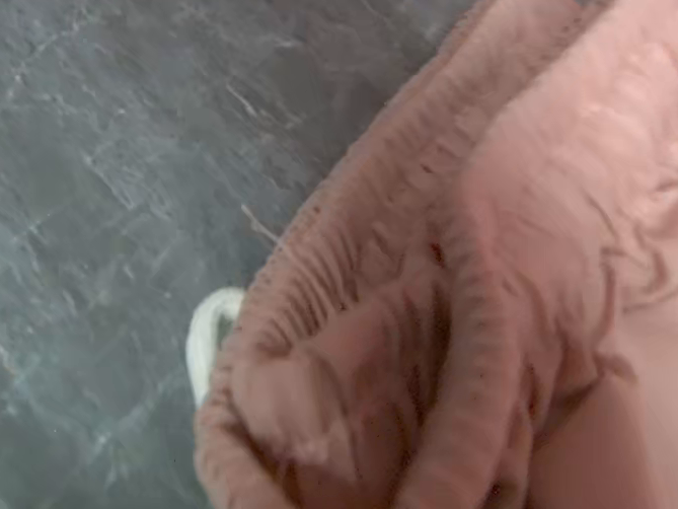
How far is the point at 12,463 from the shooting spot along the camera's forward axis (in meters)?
0.116

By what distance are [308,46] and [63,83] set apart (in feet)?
0.180

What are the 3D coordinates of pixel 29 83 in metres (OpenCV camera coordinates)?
(-0.060, -0.032, 0.131)

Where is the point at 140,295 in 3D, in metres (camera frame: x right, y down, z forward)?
(-0.037, 0.006, 0.130)

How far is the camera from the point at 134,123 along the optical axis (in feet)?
0.449

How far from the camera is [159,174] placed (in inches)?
5.38

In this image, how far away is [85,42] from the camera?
0.137 meters

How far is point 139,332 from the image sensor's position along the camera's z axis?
128 mm

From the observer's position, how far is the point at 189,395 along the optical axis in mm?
129

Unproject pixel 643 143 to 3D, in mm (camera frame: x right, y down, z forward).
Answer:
(67, -24, 150)

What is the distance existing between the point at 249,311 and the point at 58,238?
4.0 cm

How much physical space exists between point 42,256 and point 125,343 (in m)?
0.021

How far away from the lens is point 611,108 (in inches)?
5.73

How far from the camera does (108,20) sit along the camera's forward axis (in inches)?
5.51

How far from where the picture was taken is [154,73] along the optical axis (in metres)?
0.141
